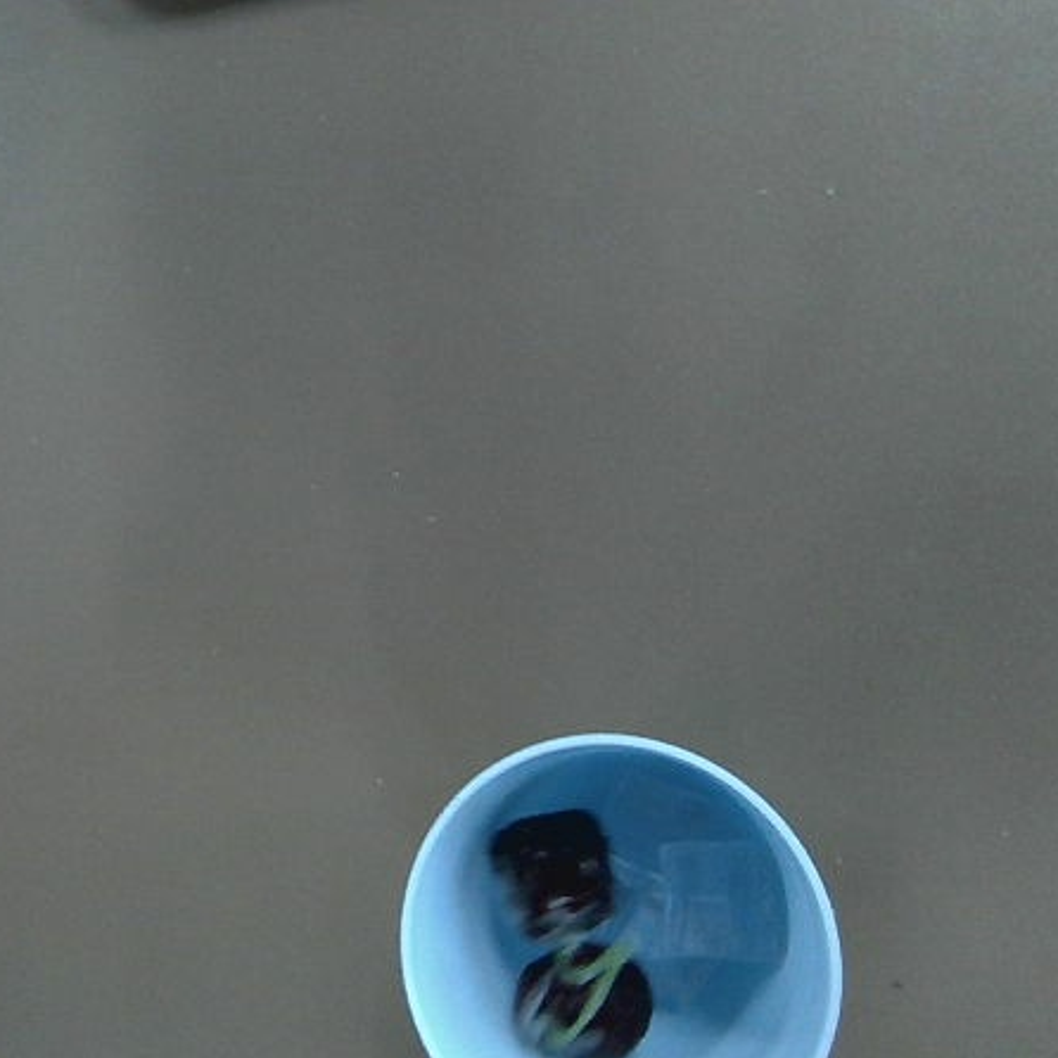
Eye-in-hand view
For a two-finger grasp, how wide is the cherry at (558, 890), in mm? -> Close to 24 millimeters.
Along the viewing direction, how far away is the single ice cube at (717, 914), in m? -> Depth: 0.240 meters.
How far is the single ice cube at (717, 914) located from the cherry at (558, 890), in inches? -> Roughly 1.4 inches in a straight line.
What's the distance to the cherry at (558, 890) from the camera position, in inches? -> Approximately 9.6 inches.
